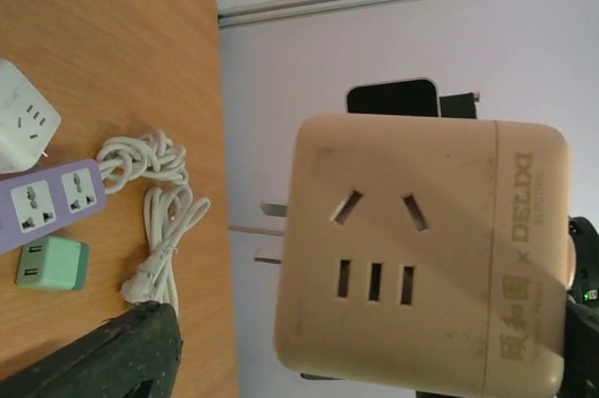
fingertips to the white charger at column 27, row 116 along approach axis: 215 mm
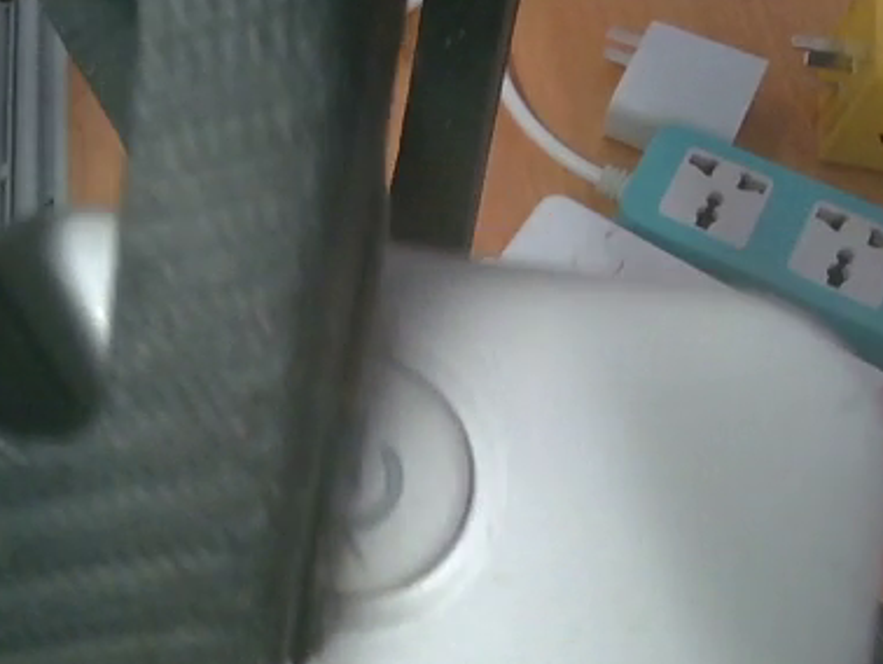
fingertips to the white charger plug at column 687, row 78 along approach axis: 296 mm
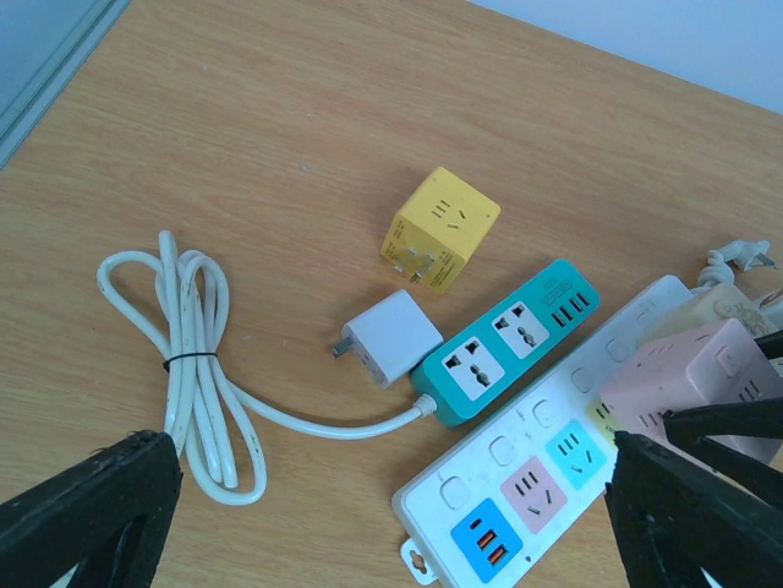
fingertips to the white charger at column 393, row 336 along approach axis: 204 mm
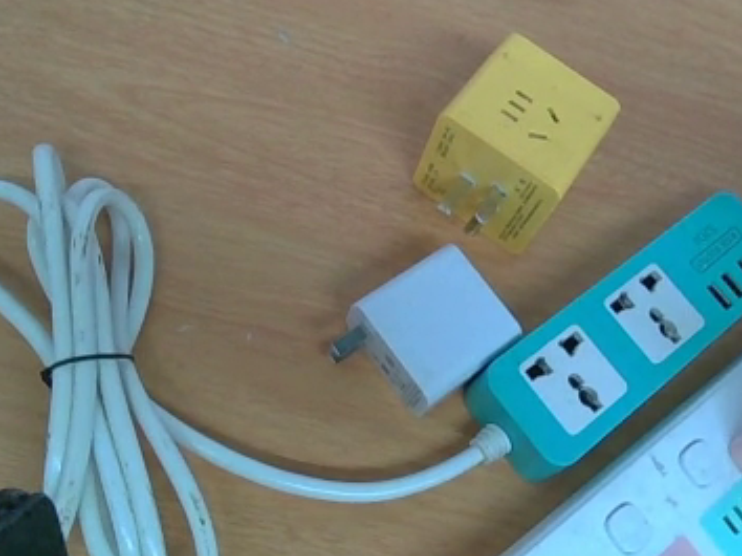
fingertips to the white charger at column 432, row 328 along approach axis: 203 mm
